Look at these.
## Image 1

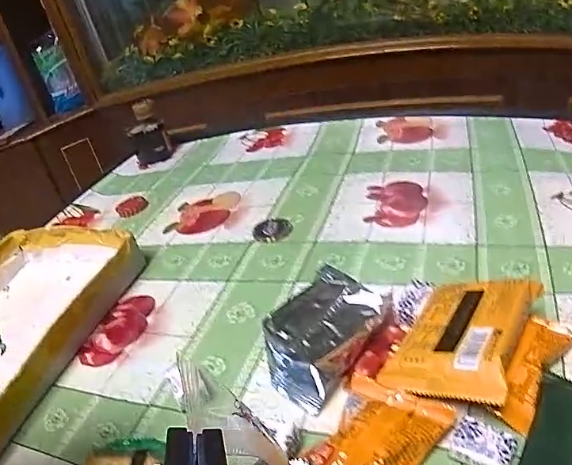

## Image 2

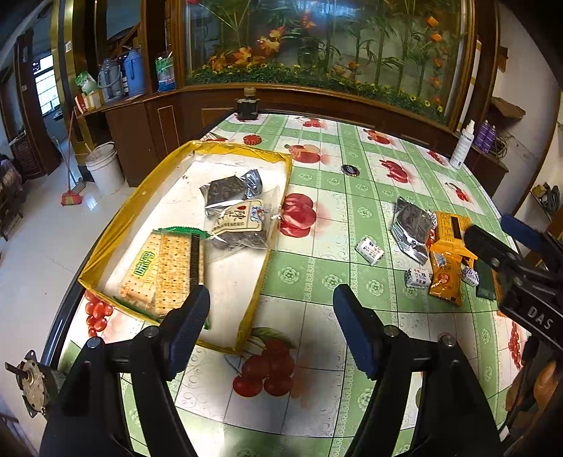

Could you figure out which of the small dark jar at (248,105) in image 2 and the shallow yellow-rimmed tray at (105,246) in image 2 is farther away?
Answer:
Looking at the small dark jar at (248,105) in image 2 and the shallow yellow-rimmed tray at (105,246) in image 2, the one further back is the small dark jar.
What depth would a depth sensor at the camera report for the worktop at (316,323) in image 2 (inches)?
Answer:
The estimated depth of the worktop at (316,323) in image 2 from the camera is 7.7in.
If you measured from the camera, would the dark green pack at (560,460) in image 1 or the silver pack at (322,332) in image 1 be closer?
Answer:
Between the dark green pack at (560,460) in image 1 and the silver pack at (322,332) in image 1, the one closer to the camera is the dark green pack.
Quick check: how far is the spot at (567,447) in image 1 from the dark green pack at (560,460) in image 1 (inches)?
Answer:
The real-world distance between the spot at (567,447) in image 1 and the dark green pack at (560,460) in image 1 is approximately 0.4in.
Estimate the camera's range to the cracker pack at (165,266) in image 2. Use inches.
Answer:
Judging by eye, the cracker pack at (165,266) in image 2 is 7.4in from the camera.
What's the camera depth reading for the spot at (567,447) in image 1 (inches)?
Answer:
Judging by eye, the spot at (567,447) in image 1 is 8.1in from the camera.
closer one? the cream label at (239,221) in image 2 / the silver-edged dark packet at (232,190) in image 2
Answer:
Weighing the cream label at (239,221) in image 2 against the silver-edged dark packet at (232,190) in image 2 for camera distance, the nearer is the cream label.
